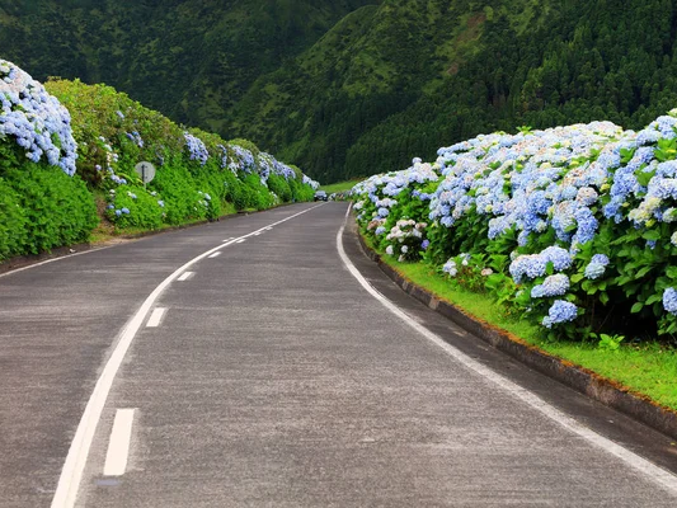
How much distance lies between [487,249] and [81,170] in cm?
2123

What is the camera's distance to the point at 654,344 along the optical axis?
894cm

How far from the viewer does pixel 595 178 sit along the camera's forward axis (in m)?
9.49

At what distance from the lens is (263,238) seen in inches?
1145

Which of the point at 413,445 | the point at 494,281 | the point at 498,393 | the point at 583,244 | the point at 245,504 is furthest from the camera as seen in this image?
the point at 494,281

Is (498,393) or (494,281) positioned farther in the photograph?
(494,281)

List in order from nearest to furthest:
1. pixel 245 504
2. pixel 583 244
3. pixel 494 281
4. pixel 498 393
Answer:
pixel 245 504 → pixel 498 393 → pixel 583 244 → pixel 494 281

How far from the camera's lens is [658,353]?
28.1 ft

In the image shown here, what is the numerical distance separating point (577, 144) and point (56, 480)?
8.83 meters

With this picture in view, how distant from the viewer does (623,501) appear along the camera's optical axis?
508cm

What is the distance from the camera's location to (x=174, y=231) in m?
34.4

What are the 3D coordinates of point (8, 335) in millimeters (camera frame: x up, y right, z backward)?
(-919, -3705, -10219)

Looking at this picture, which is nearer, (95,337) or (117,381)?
(117,381)

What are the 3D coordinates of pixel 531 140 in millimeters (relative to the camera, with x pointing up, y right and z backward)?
(1857, 3153, -14861)

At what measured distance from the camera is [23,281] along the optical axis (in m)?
16.0

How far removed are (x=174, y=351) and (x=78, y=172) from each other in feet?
75.0

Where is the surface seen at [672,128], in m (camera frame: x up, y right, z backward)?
(1.27, 3.40, -9.25)

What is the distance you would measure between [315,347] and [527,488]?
4692 millimetres

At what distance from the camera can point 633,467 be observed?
574cm

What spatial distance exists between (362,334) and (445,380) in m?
2.49

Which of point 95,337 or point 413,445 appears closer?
point 413,445

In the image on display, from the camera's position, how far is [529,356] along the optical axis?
9316 mm

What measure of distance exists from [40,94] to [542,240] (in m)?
16.6
